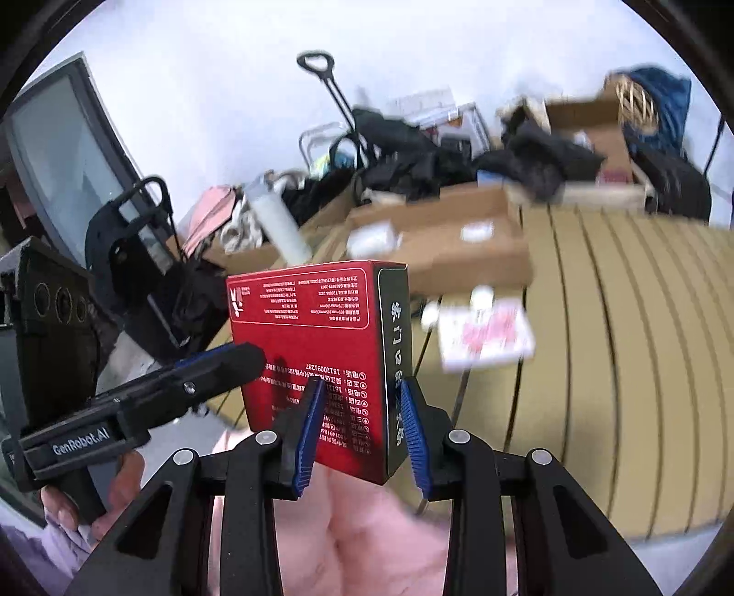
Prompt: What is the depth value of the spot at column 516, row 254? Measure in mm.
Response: Roughly 296 millimeters.

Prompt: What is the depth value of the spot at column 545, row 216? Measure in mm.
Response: Roughly 419 millimeters.

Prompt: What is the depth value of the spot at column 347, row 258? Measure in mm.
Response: Roughly 526 millimeters.

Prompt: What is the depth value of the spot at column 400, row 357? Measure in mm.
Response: Roughly 119 millimeters.

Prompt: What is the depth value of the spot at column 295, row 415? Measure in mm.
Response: Roughly 89 millimeters.

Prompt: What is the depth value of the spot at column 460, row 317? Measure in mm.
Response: Roughly 320 millimeters.

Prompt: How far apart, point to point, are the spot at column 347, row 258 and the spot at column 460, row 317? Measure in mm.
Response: Roughly 272 millimeters.

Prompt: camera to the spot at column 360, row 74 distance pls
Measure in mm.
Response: Roughly 804 millimeters.

